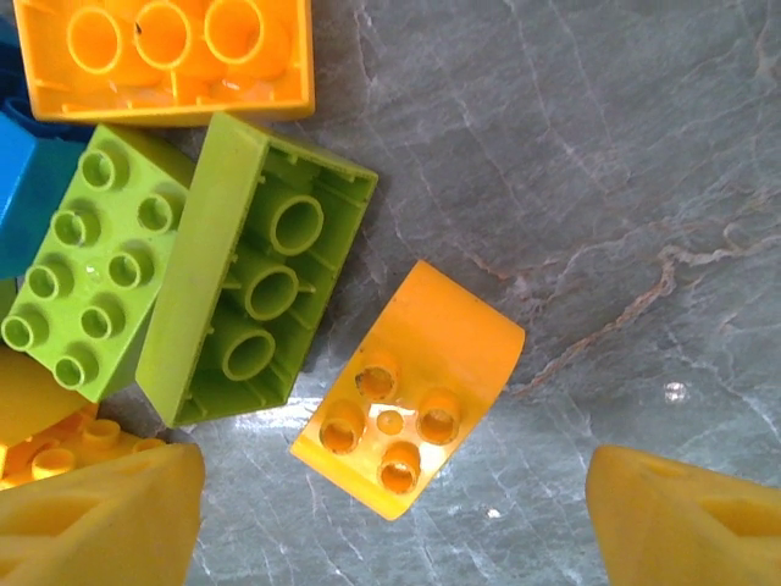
[request] If the image is covered over from the top downward, is the larger orange brick at (165, 55) hidden before the small orange brick at (409, 391)?
(1) no (2) yes
[reply] (2)
[request] Which of left or right would make the claim 'the larger orange brick at (165, 55) isn't on the gripper's ___' the truth, judging by the camera view?
(1) right (2) left
[reply] (1)
[request] Moving the upturned green brick at (258, 307) which way, left or right, would make it less off-centre in the picture?
(1) left (2) right
[reply] (2)
[request] If the upturned green brick at (258, 307) stays put and the small orange brick at (409, 391) is nudged sideways toward it, is the small orange brick at (409, 391) nudged right or left?
(1) left (2) right
[reply] (1)
